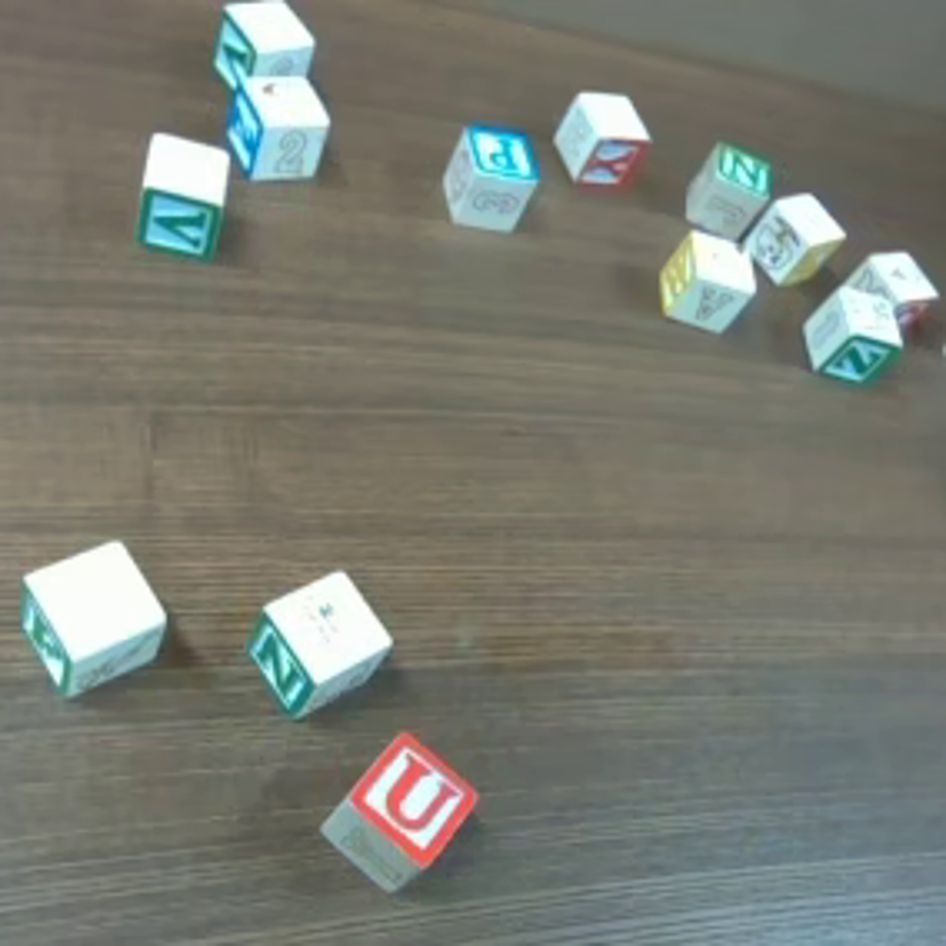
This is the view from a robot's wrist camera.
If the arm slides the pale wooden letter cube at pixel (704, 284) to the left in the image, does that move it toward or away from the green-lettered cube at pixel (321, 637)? toward
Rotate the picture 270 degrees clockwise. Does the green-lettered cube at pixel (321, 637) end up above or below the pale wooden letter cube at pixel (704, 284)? below
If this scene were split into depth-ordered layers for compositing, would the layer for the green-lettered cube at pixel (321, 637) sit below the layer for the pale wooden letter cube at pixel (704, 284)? no
